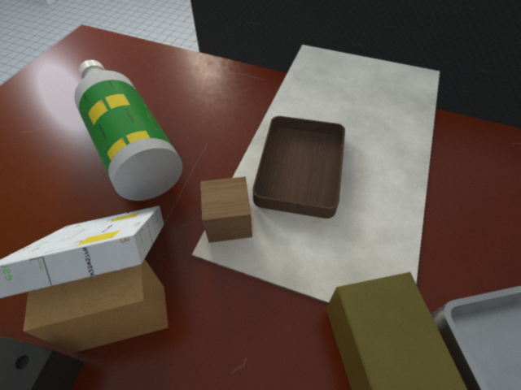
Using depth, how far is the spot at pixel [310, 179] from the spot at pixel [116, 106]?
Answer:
213 mm
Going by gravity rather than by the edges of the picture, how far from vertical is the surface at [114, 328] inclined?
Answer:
0°
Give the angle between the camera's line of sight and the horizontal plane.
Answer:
55°
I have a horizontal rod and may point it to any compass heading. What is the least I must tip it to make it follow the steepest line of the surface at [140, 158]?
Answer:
90°
